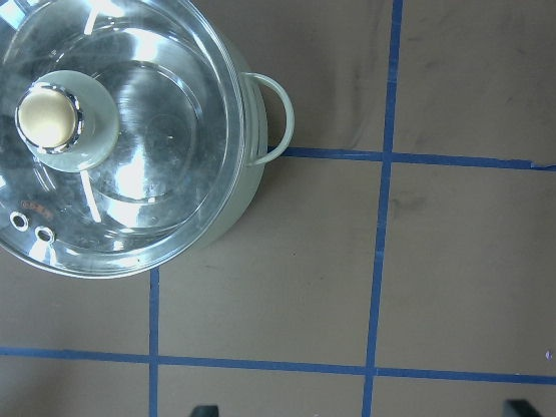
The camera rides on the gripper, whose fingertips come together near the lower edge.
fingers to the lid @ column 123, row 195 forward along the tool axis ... 24.1 cm
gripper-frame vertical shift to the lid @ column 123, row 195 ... 7.4 cm up
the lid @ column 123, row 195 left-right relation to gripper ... left
